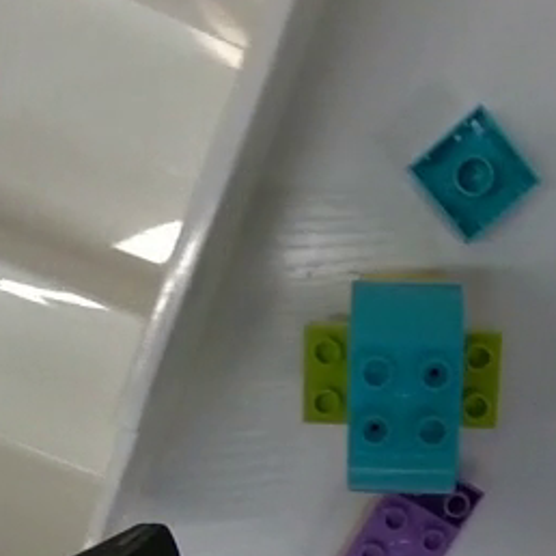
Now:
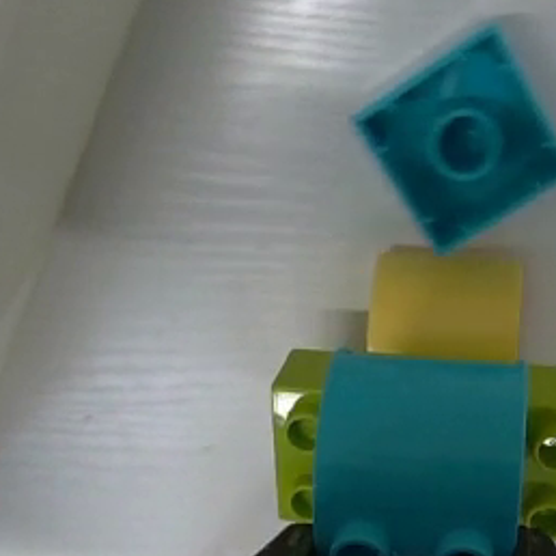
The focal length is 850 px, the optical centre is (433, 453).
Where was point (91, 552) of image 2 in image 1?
[243, 519]
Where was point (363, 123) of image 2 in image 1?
[411, 170]
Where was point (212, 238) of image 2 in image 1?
[320, 269]
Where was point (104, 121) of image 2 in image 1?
[252, 205]
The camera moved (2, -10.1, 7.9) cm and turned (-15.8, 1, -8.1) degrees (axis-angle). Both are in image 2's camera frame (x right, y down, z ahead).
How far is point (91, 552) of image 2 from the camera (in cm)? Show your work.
In image 1: (243, 519)
Lens distortion: small
With the camera's turn undone = (243, 519) rotated by (15.8, -1, 8.1) degrees = (232, 253)
Parallax in y = 253 − 552 = -299 px
Pixels from centre = 253 − 453 = -200 px
Depth = (focal length × move down − pixels from centre × move ahead) / parallax = (850 × (-10.1) − (-200) × 7.9) / (-299) = (-8585 − (-1580)) / (-299) = -7005 / (-299) = 23.4 cm
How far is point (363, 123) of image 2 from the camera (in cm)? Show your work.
In image 1: (411, 170)
Lens distortion: small
With the camera's turn undone = (411, 170) rotated by (15.8, -1, 8.1) degrees = (456, -126)
Parallax in y = -126 − 123 = -249 px
Pixels from centre = -126 − 453 = -579 px
Depth = (focal length × move down − pixels from centre × move ahead) / parallax = (850 × (-10.1) − (-579) × 7.9) / (-249) = (-8585 − (-4574.1)) / (-249) = -4010.9 / (-249) = 16.1 cm
